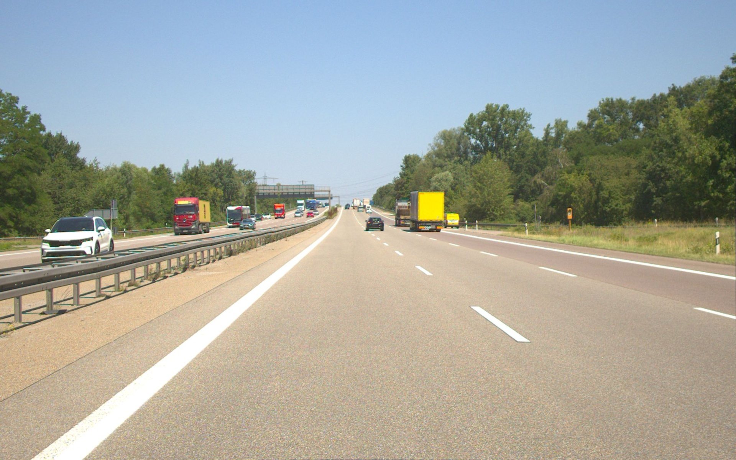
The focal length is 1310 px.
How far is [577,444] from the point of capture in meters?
8.64

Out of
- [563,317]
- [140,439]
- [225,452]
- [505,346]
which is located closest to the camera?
[225,452]

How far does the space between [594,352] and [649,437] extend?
18.8 ft

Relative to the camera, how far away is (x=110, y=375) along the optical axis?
12.3 meters

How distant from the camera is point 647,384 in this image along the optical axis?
1192 cm

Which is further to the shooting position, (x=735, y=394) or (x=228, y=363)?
(x=228, y=363)

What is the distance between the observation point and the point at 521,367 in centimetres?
1323

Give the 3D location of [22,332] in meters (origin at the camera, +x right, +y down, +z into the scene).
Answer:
(-4.38, 1.35, 16.75)

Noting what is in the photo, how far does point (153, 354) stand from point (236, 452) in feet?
20.1

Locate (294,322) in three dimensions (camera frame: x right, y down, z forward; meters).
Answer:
(-1.00, 1.35, 18.45)

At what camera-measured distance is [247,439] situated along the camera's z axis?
29.2 feet

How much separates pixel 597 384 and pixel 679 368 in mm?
1688

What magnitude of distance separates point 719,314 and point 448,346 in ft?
23.0

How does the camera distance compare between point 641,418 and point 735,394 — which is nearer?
point 641,418

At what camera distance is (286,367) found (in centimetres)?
1302

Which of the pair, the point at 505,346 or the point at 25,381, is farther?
the point at 505,346

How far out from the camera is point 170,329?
17.2 m

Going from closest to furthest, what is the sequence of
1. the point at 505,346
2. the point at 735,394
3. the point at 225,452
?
the point at 225,452 → the point at 735,394 → the point at 505,346

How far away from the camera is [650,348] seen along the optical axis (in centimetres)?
1527

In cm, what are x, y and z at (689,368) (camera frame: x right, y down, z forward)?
(327, 144, 1327)

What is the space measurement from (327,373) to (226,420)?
2.97 m

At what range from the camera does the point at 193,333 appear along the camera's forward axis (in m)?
16.7

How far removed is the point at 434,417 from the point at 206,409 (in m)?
1.78
